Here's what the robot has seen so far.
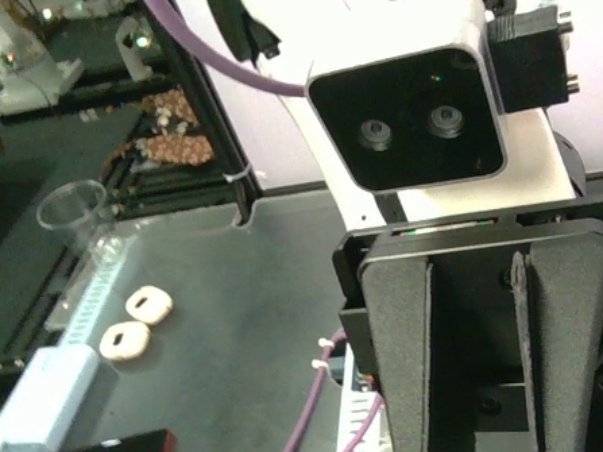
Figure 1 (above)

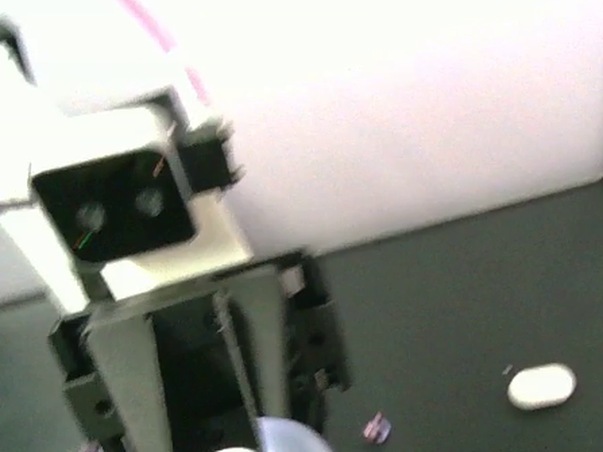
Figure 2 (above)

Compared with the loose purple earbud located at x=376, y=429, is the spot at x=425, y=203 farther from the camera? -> yep
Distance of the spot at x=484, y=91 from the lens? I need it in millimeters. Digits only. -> 825
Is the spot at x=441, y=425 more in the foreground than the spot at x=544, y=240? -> yep
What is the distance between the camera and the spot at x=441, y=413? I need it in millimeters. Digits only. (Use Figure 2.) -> 588
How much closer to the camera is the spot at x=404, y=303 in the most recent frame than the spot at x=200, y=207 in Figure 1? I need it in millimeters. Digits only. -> 168
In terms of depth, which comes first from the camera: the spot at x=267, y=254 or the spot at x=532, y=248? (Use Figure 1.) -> spot at x=532, y=248
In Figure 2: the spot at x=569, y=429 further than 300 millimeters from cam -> yep
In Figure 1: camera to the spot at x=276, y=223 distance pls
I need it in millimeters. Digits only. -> 818
